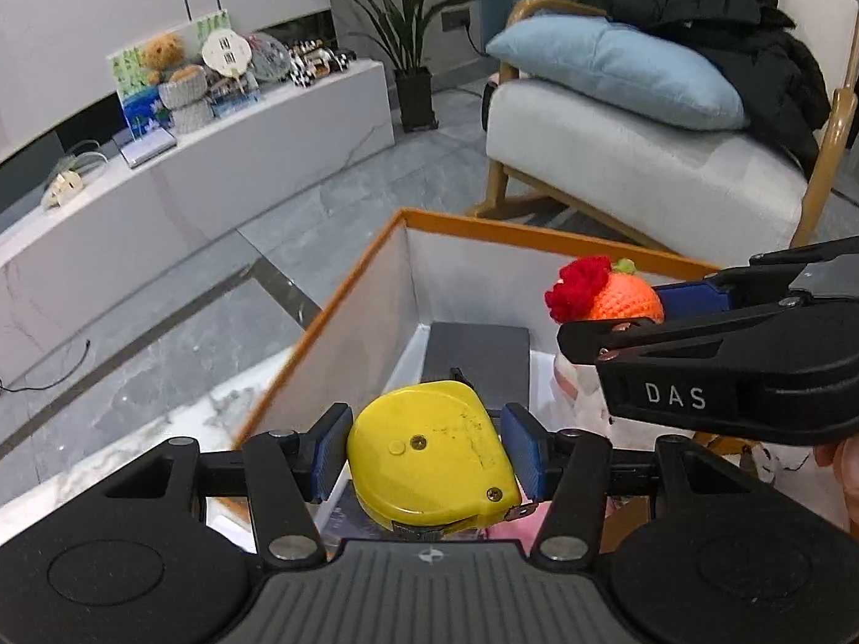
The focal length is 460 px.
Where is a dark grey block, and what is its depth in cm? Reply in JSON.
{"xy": [479, 351], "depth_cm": 30.8}
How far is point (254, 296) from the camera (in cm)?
102.7
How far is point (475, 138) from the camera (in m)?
1.51
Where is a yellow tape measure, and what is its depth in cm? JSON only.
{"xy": [432, 456], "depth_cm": 12.7}
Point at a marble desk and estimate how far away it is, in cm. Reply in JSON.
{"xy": [120, 447], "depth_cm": 30.8}
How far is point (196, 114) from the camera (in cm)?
107.1
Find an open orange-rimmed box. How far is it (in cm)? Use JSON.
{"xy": [528, 233], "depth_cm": 27.4}
